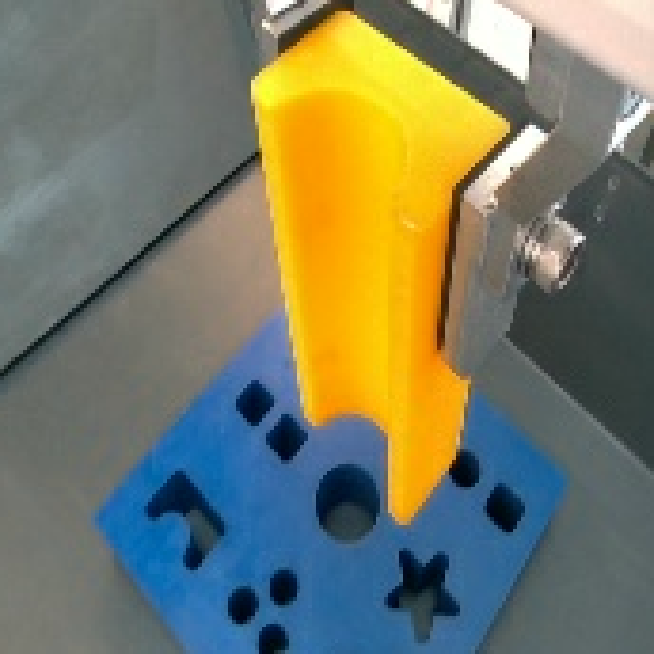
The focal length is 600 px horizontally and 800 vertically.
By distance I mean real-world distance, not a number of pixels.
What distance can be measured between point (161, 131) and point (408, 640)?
1.352 ft

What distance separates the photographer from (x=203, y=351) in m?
0.512

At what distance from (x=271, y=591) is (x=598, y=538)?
0.797 feet

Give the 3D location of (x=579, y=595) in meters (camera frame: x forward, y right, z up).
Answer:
(0.407, 0.181, -0.144)

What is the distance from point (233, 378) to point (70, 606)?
165 millimetres

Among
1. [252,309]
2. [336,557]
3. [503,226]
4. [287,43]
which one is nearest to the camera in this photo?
[503,226]

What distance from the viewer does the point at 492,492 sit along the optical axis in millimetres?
397

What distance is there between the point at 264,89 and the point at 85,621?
377 mm

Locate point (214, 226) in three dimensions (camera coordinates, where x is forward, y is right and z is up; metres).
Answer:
(0.576, -0.106, 0.071)

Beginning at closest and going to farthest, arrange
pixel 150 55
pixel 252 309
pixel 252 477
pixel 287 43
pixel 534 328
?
pixel 287 43 → pixel 252 477 → pixel 534 328 → pixel 252 309 → pixel 150 55

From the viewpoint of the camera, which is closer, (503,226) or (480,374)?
(503,226)

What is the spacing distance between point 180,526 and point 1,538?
155 millimetres

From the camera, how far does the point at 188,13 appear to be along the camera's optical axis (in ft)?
1.937

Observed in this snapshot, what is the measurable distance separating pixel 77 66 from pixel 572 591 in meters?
0.520

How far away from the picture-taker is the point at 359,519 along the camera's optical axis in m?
0.437

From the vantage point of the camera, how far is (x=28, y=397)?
0.497 metres

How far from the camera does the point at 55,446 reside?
476 millimetres

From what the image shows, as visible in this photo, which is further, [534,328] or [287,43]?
[534,328]

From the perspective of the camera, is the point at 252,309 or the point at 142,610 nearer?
the point at 142,610

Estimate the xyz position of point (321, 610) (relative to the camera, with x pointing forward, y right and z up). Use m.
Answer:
(0.361, -0.003, -0.132)

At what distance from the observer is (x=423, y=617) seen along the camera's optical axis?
0.399 m

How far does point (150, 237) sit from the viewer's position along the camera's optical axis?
564mm

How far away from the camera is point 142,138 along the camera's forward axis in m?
0.564
